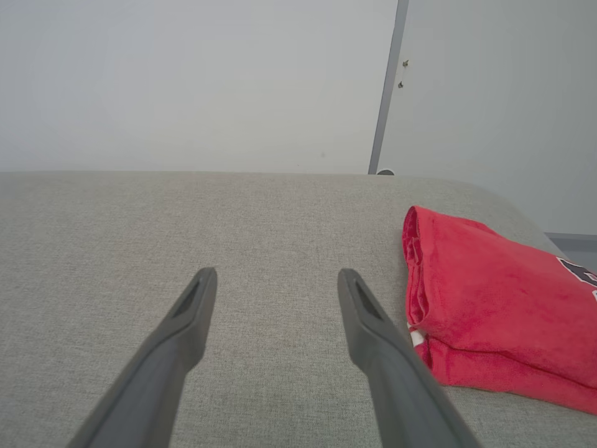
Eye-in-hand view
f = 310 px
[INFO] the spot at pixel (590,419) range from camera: 20.4 cm
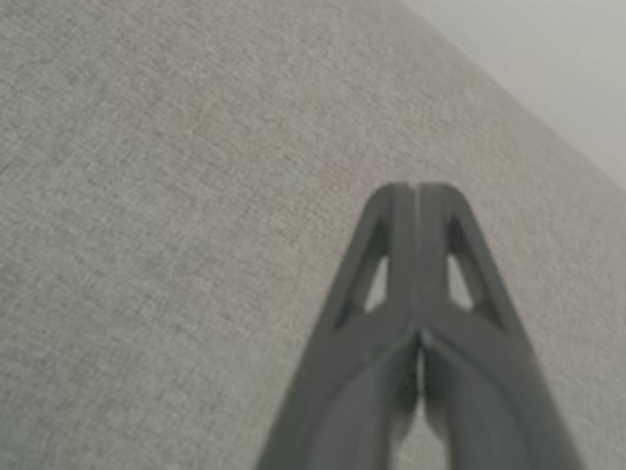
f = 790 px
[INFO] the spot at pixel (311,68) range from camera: 32.4 cm
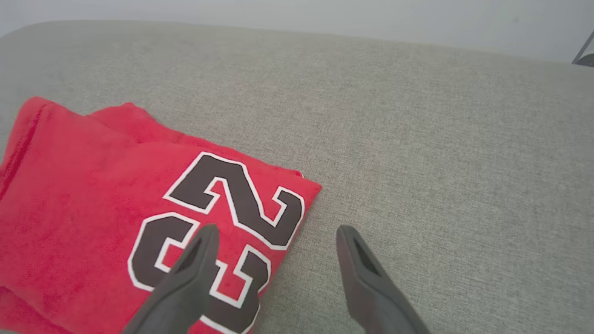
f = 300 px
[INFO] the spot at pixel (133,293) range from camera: 14.9 cm
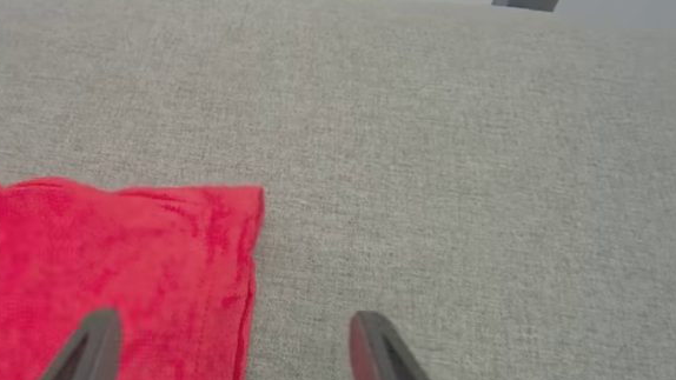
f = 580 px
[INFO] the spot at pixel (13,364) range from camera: 17.6 cm
